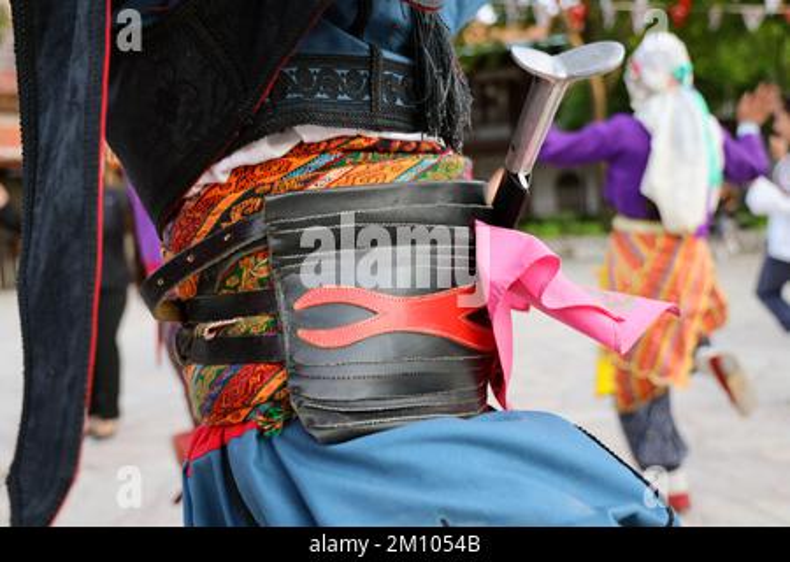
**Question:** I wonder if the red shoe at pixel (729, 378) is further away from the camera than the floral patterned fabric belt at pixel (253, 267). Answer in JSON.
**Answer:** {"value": true}

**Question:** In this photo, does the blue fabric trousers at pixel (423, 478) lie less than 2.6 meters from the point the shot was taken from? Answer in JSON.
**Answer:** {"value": true}

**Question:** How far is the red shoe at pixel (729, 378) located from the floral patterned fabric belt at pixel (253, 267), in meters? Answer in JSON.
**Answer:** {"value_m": 2.72}

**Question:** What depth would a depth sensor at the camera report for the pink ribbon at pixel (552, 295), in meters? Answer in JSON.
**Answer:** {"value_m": 1.68}

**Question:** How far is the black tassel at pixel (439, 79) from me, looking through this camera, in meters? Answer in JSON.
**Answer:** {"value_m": 1.75}

